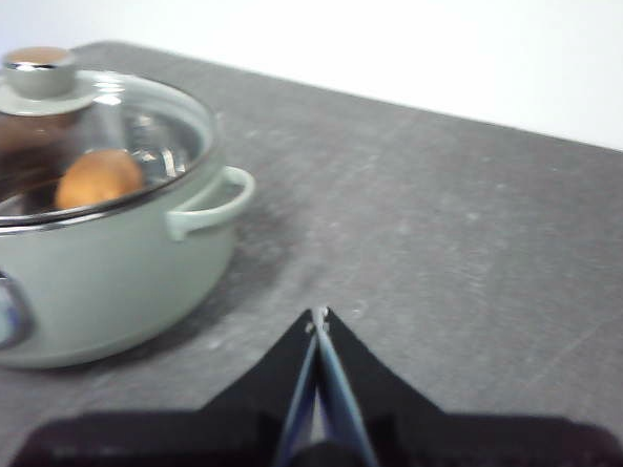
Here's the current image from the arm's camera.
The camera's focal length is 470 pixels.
Pixel [65, 401] to the potato at pixel [98, 178], how far? Round it.
16 cm
Could you check if pixel [65, 401] is closer to the camera than 10 cm?
No
distance camera the potato at pixel [98, 178]
Round it.
37 cm
Straight-line distance, pixel [224, 106] to pixel [523, 232]? Round it.
49 cm
Not the pixel distance, the real one: how far is pixel [615, 66] from pixel [17, 179]? Round it.
72 cm
Is the camera more than 75 cm away from pixel [17, 179]?
No
Pixel [615, 66] and pixel [224, 106]: which one is nearer to the camera?
Pixel [615, 66]
